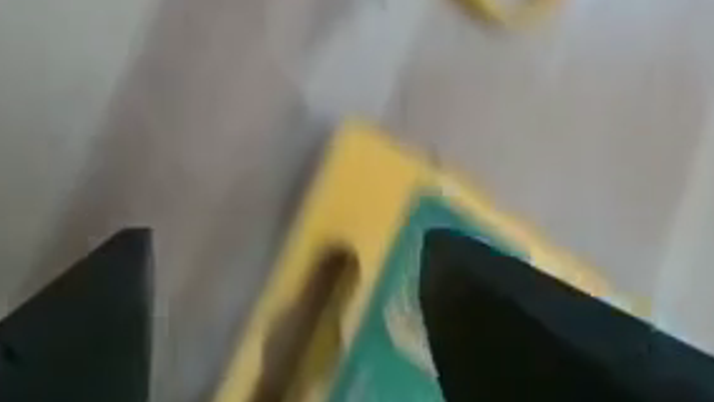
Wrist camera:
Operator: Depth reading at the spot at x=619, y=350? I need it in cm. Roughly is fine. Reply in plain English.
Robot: Depth: 8 cm.
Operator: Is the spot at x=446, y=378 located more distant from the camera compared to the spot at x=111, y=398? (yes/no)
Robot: Yes.
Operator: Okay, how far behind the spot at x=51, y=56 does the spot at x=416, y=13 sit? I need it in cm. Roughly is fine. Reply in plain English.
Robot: Approximately 4 cm.
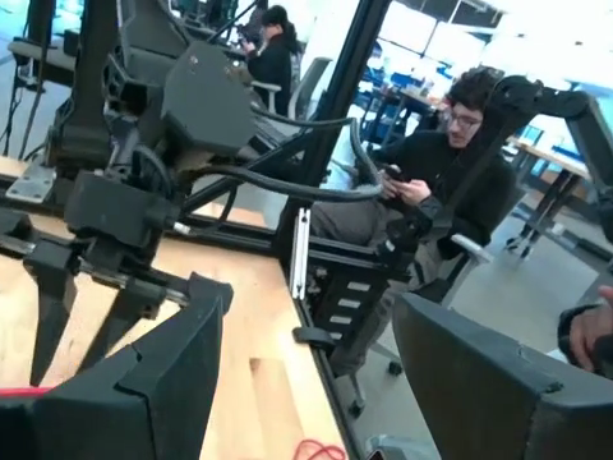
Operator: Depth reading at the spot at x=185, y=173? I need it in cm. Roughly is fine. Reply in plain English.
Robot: Depth: 28 cm.
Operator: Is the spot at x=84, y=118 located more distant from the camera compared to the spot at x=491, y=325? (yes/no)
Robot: No.
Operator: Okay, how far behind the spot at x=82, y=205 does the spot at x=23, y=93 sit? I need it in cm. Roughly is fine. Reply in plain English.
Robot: Approximately 72 cm.
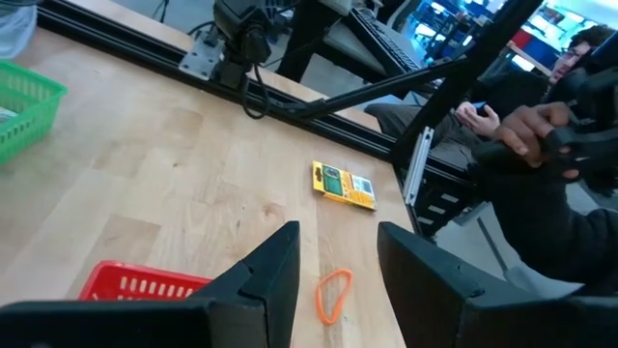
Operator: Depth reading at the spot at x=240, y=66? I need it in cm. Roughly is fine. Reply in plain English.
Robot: Depth: 52 cm.
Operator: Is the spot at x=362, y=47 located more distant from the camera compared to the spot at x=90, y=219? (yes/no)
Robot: Yes.
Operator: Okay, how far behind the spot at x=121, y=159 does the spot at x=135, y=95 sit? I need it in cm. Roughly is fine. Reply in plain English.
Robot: Approximately 8 cm.
